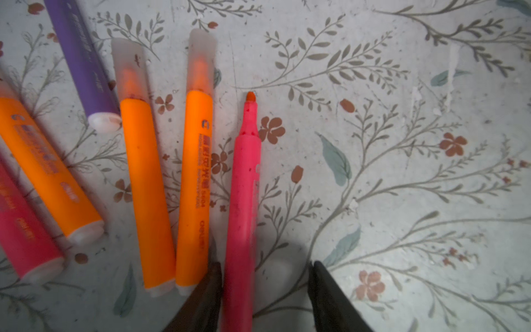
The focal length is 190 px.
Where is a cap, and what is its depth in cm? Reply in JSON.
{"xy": [202, 46], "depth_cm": 11.7}
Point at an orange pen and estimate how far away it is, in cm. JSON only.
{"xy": [192, 238], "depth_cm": 9.2}
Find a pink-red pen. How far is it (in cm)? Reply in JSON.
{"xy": [238, 286], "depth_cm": 8.8}
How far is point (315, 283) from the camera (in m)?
0.085
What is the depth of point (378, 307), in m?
0.097
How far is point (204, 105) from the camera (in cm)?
10.3
